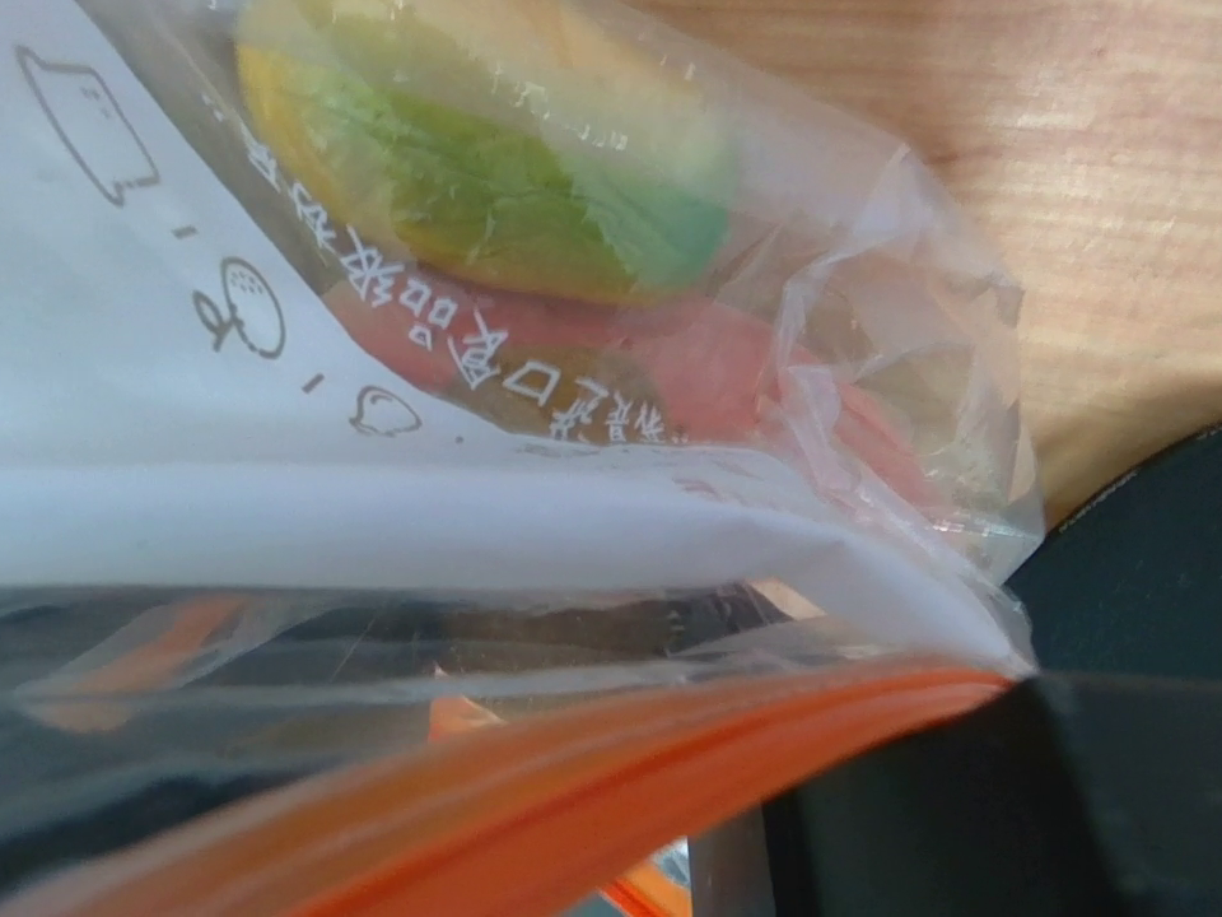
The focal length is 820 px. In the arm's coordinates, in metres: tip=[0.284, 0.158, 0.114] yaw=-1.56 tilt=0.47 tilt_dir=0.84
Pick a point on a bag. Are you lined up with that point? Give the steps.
Bag: pixel (490, 231)
Going straight down, the gripper lands at: (630, 412)
Error right in the picture: about -0.033 m
Error up in the picture: about 0.040 m
Picture right, in the arm's axes = (cos(yaw), sin(yaw)) = (cos(-1.56), sin(-1.56)) = (0.011, -1.000)
Picture up, in the arm's axes = (-sin(yaw), cos(yaw)) = (1.000, 0.011)
Move = error right * picture right + error up * picture up = -0.033 * (0.011, -1.000) + 0.040 * (1.000, 0.011) = (0.040, 0.033) m
New position = tip + move = (0.284, 0.158) + (0.040, 0.033) = (0.324, 0.191) m
Distance to move = sqrt(0.040^2 + 0.033^2) = 0.052 m
Lined up (within 0.02 m)? 0.052 >= 0.02, so no
